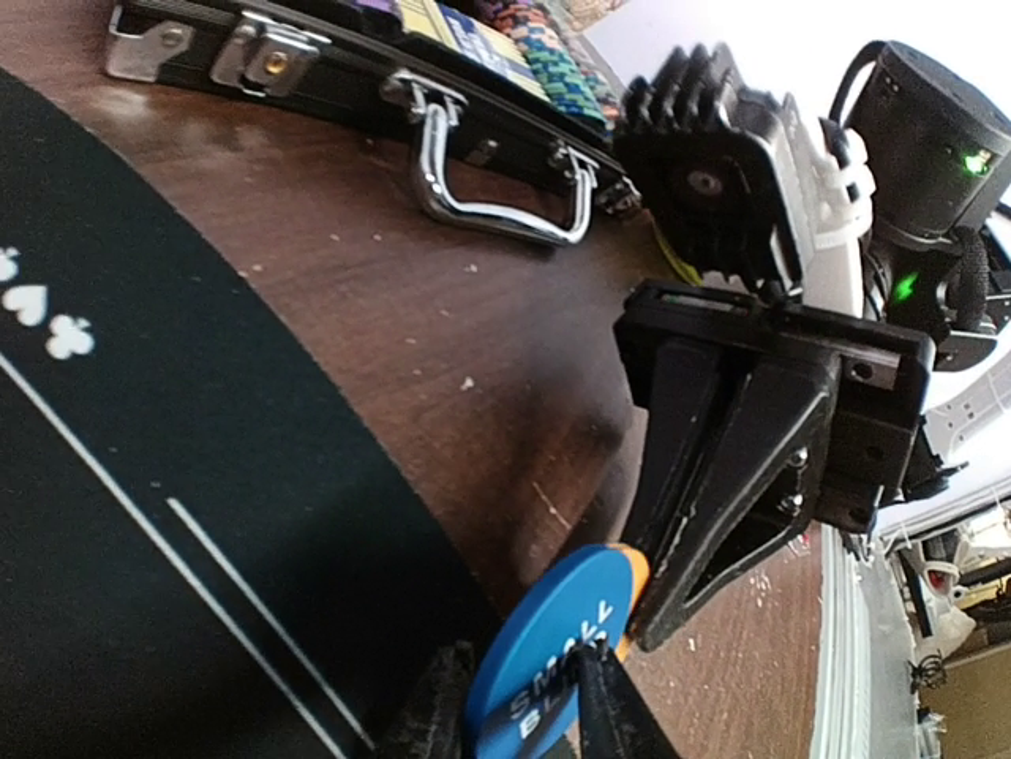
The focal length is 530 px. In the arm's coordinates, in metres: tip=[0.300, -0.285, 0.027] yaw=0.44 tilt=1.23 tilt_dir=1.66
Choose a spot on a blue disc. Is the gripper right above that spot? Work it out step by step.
Blue disc: at (522, 702)
Going straight down, the gripper lands at: (525, 666)
Offset right in the image ≈ -0.010 m
Offset up in the image ≈ -0.009 m
Image right, in the arm's axes = (cos(yaw), sin(yaw)) = (cos(0.44), sin(0.44)) = (0.905, 0.426)
Image up, in the arm's axes = (-sin(yaw), cos(yaw)) = (-0.426, 0.905)
Move = offset right × image right + offset up × image up = -0.010 × (0.905, 0.426) + (-0.009) × (-0.426, 0.905) = (-0.005, -0.012) m
Goal = tip + move = (0.300, -0.285) + (-0.005, -0.012) = (0.295, -0.297) m
Distance to move = √((-0.005)² + (-0.012)²) = 0.013 m
Lined up (within 0.02 m)? 0.013 < 0.02, so yes
